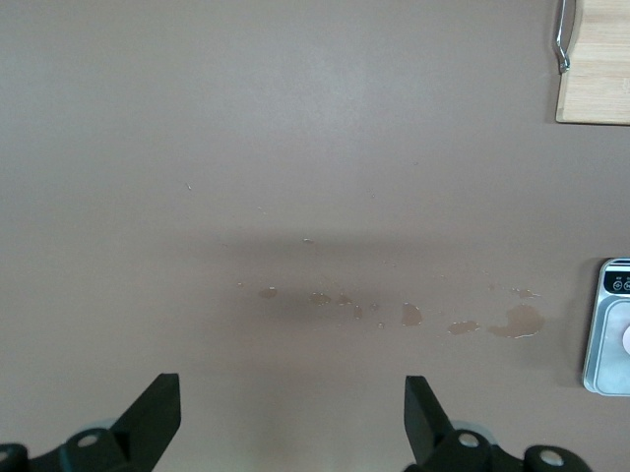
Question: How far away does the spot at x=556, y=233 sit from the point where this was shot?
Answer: The spot at x=556, y=233 sits about 527mm away.

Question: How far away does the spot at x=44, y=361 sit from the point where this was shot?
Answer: The spot at x=44, y=361 sits about 583mm away.

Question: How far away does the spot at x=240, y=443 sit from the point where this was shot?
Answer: The spot at x=240, y=443 sits about 606mm away.

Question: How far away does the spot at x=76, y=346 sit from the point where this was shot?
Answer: The spot at x=76, y=346 sits about 577mm away.

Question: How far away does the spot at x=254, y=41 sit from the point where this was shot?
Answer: The spot at x=254, y=41 sits about 483mm away.

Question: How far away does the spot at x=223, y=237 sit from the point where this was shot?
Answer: The spot at x=223, y=237 sits about 537mm away.

